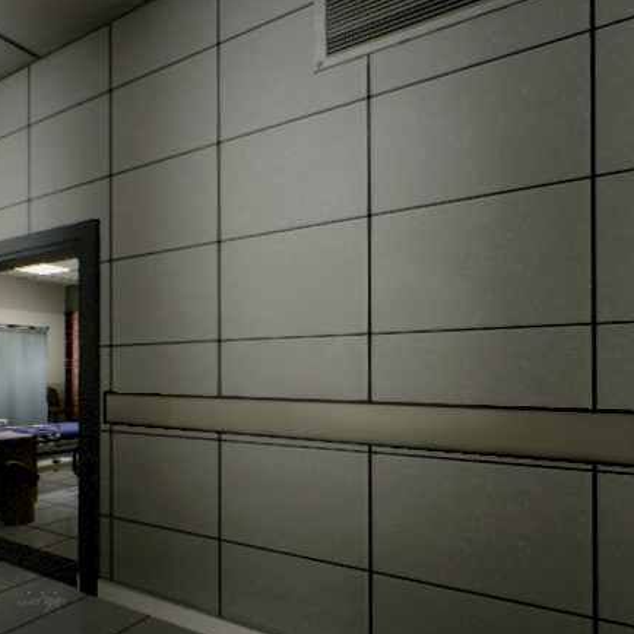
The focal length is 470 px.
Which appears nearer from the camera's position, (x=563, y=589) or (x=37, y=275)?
(x=563, y=589)

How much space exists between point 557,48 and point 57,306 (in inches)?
469

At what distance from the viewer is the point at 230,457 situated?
7.34ft

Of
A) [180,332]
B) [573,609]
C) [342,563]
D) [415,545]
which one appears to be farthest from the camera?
[180,332]

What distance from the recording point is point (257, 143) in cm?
233

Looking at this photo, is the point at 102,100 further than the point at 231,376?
Yes

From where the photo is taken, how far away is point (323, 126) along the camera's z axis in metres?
2.14

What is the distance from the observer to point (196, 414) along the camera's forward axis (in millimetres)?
2309

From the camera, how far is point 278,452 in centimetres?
210

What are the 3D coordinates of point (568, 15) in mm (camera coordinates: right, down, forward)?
(859, -1009, 1667)

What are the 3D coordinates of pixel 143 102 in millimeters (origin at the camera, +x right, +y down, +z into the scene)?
(-937, -1145, 2771)

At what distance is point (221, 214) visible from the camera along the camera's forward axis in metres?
2.41

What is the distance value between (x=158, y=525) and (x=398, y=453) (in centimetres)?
145

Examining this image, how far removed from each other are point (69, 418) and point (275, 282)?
34.6 feet

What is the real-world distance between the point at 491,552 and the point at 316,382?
963mm

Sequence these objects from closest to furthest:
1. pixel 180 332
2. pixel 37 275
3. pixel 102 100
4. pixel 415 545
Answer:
pixel 415 545
pixel 180 332
pixel 102 100
pixel 37 275

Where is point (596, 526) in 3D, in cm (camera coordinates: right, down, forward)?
(92, 69, 142)

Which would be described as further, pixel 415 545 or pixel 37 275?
pixel 37 275

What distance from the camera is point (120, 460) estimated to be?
104 inches

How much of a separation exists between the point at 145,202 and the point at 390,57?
4.85 feet

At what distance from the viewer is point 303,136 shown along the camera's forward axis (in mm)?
2194

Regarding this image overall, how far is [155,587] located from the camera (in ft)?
7.93

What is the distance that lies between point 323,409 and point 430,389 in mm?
461
